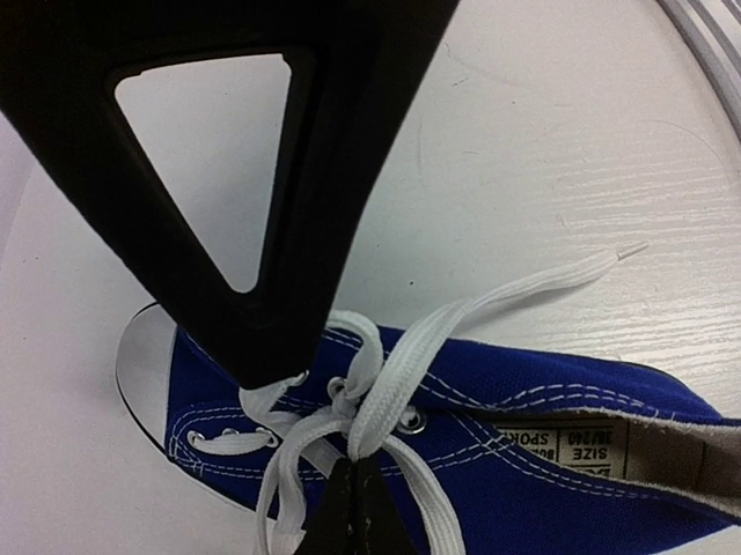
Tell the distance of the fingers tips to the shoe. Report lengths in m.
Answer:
~0.042 meters
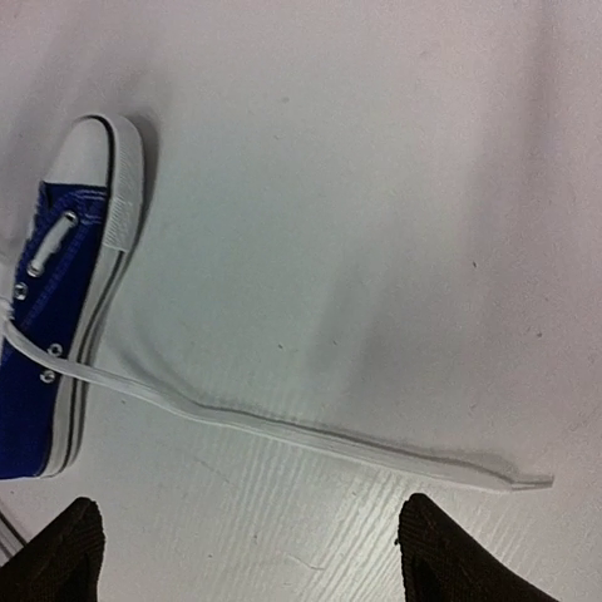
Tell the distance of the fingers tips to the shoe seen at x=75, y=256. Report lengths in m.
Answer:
~0.186 meters
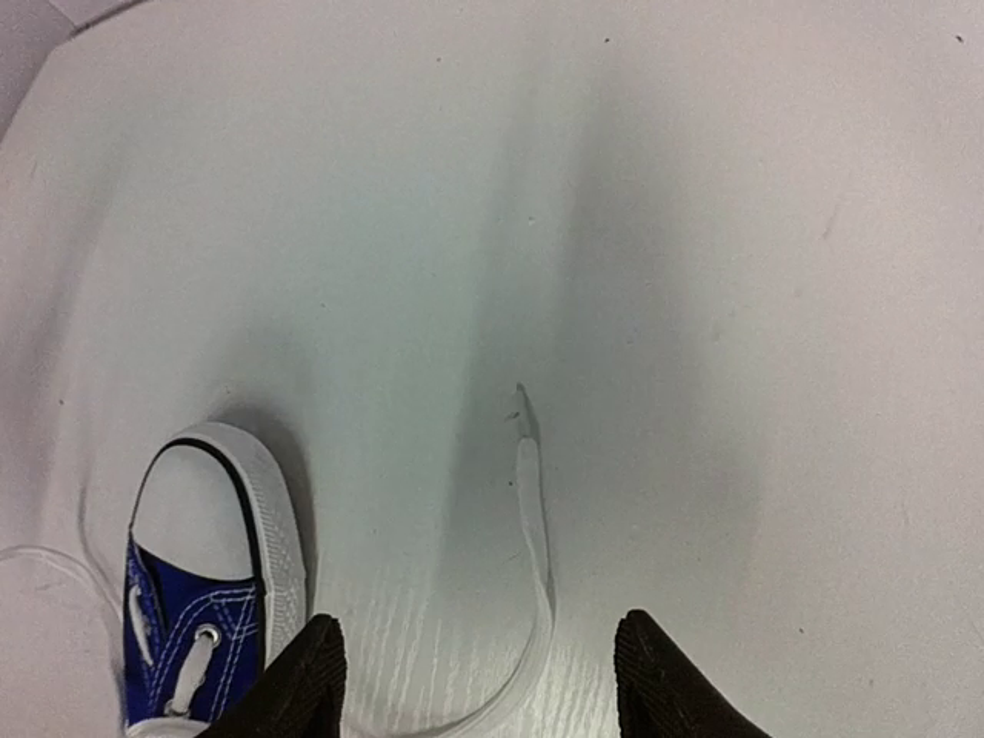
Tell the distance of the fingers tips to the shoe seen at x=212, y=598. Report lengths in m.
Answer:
~0.119 meters
